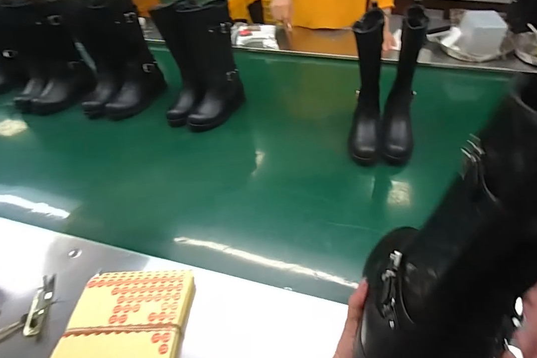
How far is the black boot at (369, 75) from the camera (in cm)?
70.4
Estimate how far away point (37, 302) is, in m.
0.483
